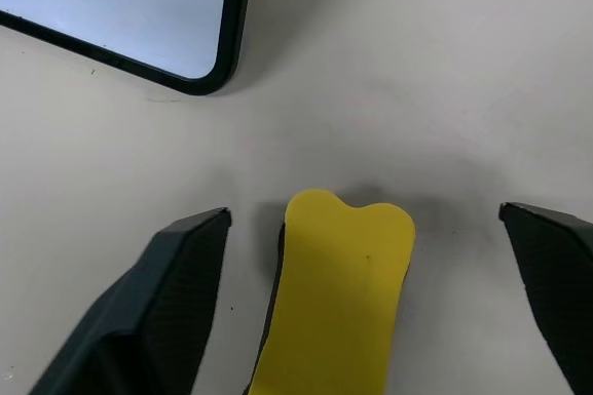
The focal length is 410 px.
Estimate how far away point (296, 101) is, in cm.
11.8
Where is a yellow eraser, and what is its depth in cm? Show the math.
Location: (339, 300)
Opposite edges: (270, 308), (392, 333)
Apparent size = sqrt((392 - 270)^2 + (333 - 308)^2) = 125 px
Real size: about 3.0 cm
Distance from the camera = focal length * real size / apparent size = 410 * 3.0 / 125 = 9.8 cm
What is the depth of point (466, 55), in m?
0.12
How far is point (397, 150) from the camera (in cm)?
12.0
